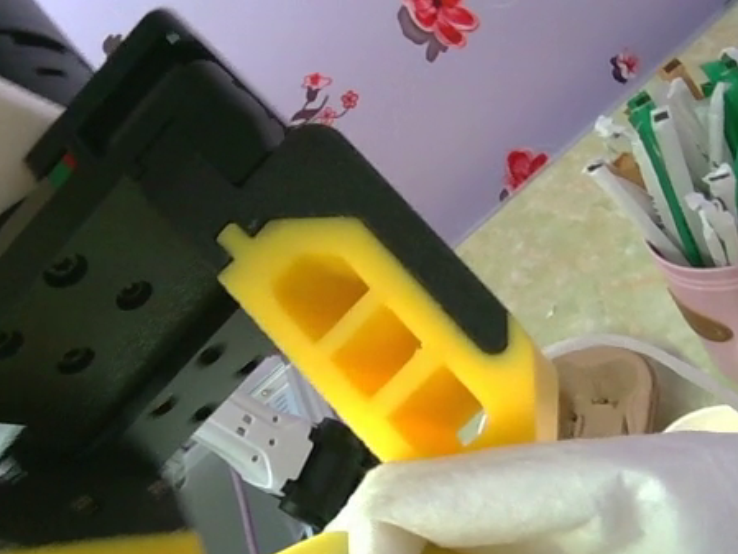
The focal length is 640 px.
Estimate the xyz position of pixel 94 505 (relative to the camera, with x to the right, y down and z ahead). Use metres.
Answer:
(-0.056, 0.046, 0.126)

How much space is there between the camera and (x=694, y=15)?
82.6cm

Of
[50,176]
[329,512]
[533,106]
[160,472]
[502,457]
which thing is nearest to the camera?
[502,457]

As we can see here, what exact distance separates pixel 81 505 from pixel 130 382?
26mm

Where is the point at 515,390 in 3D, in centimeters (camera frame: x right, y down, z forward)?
(1.8, 1.4, 8.1)

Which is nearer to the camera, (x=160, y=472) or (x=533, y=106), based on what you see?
(x=160, y=472)

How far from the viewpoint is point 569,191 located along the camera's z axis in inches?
29.20

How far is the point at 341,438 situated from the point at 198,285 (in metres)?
0.441

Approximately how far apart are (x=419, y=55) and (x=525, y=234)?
0.781 ft

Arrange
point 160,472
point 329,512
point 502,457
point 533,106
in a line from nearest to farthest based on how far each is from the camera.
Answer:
point 502,457 < point 160,472 < point 329,512 < point 533,106

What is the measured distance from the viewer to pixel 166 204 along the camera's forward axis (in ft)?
0.301

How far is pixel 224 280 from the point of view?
0.088 metres

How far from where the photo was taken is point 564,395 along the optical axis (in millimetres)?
551

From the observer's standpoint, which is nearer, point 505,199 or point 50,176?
point 50,176

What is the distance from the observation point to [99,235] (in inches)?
3.88

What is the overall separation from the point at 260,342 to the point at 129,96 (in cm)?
6.3

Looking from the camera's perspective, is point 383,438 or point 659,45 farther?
point 659,45

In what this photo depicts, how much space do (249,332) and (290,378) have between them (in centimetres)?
72.2

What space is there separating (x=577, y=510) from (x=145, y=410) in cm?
9.5

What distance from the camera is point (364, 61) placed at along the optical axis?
0.730 meters

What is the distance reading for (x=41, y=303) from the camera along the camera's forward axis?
10.0 centimetres

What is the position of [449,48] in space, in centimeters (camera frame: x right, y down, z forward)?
(9.2, -26.3, 75.3)

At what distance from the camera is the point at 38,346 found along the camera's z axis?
10.6cm
